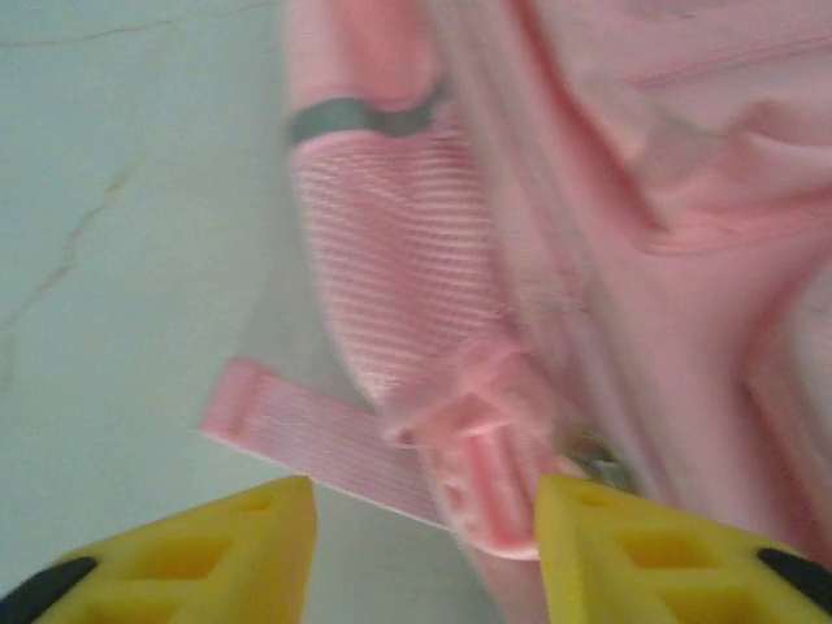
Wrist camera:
Say whether the pink strap at (312, 436) is less than 0.052 metres from the pincer tips.

No.

